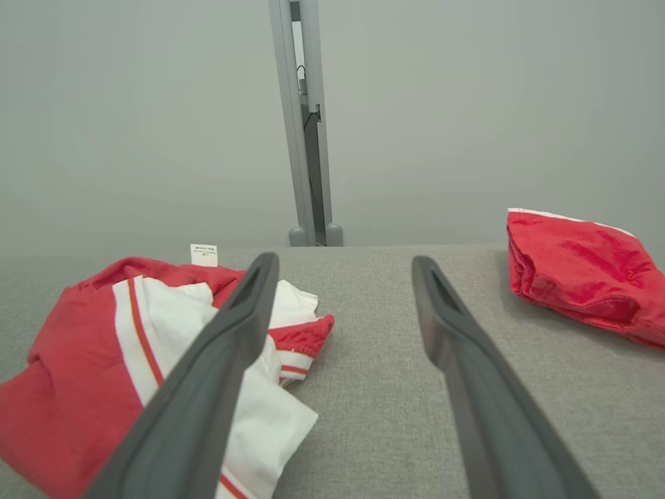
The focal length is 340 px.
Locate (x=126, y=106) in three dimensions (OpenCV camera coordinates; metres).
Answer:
(-0.410, -0.285, 0.680)

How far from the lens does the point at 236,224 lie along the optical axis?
31.34 inches

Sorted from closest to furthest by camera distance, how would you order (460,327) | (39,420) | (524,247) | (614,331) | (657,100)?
(460,327) < (39,420) < (614,331) < (524,247) < (657,100)

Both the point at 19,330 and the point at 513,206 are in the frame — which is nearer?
the point at 19,330

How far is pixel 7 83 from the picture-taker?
0.670 meters

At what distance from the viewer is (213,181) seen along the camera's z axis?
2.456ft

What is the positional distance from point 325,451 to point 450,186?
0.633 metres

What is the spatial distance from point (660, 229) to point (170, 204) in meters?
1.125

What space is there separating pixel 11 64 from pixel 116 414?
2.764ft

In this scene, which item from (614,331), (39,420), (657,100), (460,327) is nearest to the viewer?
(460,327)

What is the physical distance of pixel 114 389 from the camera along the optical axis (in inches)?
6.49

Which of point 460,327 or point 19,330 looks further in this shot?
point 19,330

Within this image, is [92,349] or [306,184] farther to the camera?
[306,184]

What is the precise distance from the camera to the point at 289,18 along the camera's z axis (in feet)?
1.952

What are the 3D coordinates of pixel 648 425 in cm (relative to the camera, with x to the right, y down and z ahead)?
(20.8, 11.6, 20.5)

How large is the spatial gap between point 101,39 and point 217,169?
302 millimetres

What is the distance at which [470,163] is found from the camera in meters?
0.695

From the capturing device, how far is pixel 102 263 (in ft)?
1.507

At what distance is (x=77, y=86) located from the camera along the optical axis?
26.22 inches

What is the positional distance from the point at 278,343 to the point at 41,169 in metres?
0.839

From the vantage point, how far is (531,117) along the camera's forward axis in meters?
0.637

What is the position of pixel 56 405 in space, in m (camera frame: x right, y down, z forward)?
(-0.126, 0.071, 0.156)

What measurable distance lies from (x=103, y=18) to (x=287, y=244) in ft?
1.797
